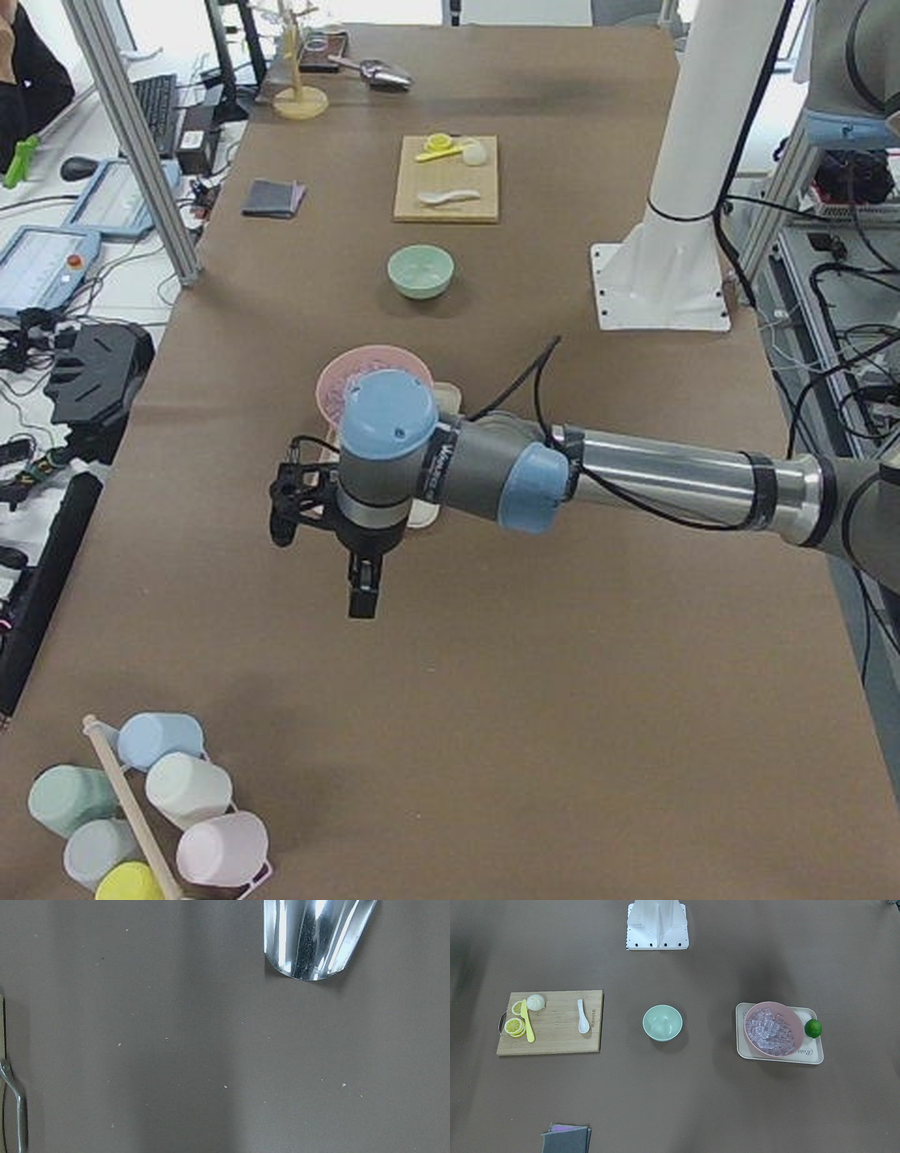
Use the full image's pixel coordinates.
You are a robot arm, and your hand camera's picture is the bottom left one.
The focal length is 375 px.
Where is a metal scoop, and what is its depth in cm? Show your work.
Position in the image: (322, 906)
Edges: (263, 911), (372, 911)
Size in the image = 372 - 263 = 109 px
Physical size ~ 8.6 cm
Distance from the camera = focal length * physical size / size in the image = 375 * 8.6 / 109 = 29.6 cm
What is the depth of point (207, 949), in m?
0.333
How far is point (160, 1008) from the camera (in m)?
0.336
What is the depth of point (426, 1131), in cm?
31.9
